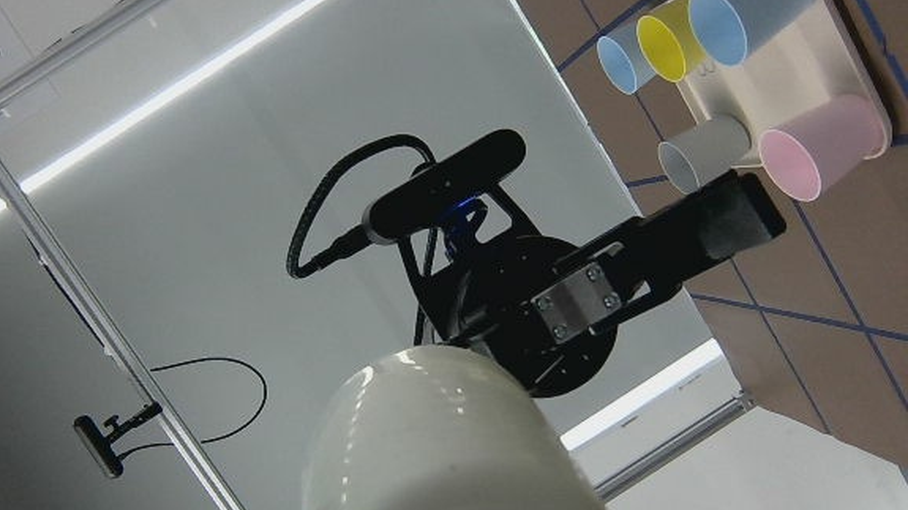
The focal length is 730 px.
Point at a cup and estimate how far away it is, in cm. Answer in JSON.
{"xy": [818, 147], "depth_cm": 64.0}
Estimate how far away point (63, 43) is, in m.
1.21
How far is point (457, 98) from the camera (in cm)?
247.8
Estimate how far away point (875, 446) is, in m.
1.04
